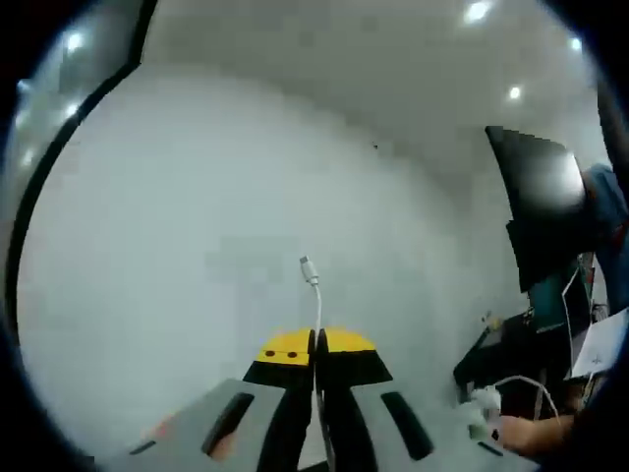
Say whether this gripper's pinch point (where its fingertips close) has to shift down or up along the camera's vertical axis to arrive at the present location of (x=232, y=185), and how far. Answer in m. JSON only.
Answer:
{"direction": "up", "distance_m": 0.213}

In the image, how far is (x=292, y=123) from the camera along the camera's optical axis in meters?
0.935

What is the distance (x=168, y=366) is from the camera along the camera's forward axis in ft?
0.979

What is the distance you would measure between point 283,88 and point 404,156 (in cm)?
117.4

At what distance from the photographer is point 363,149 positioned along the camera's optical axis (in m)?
1.233

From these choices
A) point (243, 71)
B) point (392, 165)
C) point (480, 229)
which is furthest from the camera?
point (480, 229)

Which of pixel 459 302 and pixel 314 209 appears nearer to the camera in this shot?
pixel 314 209

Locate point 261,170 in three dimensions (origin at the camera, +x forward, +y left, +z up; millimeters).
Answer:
(699, 205, 238)

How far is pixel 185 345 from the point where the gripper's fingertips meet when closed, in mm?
418

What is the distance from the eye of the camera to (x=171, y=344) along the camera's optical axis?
1.076ft

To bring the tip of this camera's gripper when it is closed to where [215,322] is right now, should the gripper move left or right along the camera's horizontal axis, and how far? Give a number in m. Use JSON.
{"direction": "left", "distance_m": 0.241}

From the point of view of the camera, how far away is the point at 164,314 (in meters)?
0.349

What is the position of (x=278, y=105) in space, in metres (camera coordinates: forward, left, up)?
(0.942, 0.218, 0.704)

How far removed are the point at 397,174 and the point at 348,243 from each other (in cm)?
84.9

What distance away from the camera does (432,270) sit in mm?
1094

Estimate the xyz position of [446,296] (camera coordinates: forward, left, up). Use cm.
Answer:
(108.7, -79.6, -37.0)

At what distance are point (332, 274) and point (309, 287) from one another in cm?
10.9

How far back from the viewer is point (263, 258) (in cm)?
57.0

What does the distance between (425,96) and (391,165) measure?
631 millimetres

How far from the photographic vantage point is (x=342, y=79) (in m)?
1.035

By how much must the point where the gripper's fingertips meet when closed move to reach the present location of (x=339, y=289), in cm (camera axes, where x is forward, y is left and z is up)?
(55.7, -7.0, -12.5)

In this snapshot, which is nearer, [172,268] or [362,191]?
[172,268]

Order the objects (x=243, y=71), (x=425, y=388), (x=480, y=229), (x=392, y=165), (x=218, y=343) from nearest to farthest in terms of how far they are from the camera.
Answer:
(x=218, y=343) < (x=425, y=388) < (x=243, y=71) < (x=392, y=165) < (x=480, y=229)

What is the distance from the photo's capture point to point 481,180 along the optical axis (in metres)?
1.741

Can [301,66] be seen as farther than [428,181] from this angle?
No

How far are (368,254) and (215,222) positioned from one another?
59.0 centimetres

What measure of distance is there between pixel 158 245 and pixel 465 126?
215.7 cm
